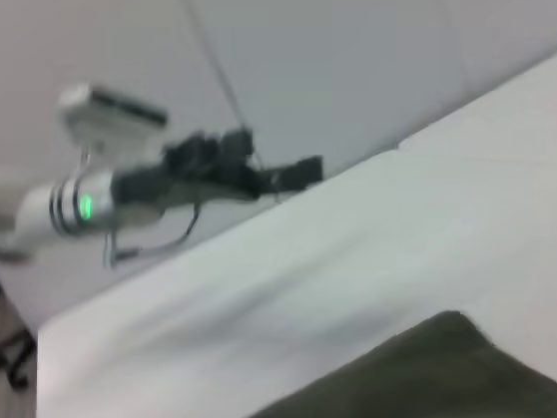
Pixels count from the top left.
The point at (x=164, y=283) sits 85.0 cm from the camera.
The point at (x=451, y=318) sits 48.5 cm from the camera.
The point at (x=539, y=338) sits 42.5 cm from the camera.
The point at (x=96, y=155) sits 60.2 cm from the camera.
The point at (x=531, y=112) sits 85.5 cm from the camera.
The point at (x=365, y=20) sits 96.5 cm from the camera.
